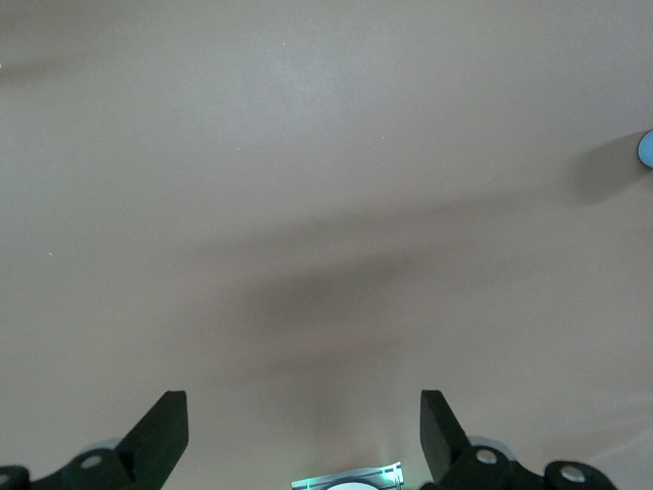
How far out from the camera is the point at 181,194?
1.679 ft

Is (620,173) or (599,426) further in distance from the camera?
(599,426)

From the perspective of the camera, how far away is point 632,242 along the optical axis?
55.2 cm

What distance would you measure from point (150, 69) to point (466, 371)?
1.959 feet

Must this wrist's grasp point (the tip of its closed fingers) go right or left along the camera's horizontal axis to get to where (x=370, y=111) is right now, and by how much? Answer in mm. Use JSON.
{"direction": "right", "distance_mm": 61}

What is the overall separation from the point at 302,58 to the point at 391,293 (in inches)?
12.86

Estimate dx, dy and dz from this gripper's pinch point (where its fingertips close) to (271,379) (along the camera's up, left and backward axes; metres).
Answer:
(-0.134, 0.077, -0.431)

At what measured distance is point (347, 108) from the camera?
0.486m

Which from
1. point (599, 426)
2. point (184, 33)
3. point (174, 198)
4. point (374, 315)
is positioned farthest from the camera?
point (599, 426)

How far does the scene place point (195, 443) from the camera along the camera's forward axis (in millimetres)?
623

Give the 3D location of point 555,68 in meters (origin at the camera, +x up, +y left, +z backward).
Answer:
(0.221, -0.277, -0.480)

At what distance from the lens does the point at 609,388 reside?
621 millimetres

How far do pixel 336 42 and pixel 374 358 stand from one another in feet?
1.416

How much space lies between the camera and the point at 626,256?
21.96 inches

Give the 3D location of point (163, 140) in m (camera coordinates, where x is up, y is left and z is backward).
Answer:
(0.136, 0.207, -0.491)

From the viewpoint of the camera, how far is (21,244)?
0.523 m

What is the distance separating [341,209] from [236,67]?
214 mm

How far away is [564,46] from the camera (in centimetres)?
47.3

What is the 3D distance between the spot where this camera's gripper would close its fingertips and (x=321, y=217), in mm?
376

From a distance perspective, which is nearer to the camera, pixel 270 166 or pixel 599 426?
pixel 270 166

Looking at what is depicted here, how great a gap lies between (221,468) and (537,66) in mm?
739

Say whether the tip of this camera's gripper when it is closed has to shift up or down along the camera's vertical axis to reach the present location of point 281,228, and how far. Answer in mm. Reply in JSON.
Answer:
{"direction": "up", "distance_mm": 91}

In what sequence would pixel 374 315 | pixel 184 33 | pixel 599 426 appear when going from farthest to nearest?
pixel 599 426, pixel 374 315, pixel 184 33

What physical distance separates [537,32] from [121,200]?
555 mm

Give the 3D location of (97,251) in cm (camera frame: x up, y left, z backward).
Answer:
(-0.3, 31.3, -53.0)

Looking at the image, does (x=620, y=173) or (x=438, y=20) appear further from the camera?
(x=620, y=173)

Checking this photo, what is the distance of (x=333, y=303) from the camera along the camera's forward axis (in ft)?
1.847
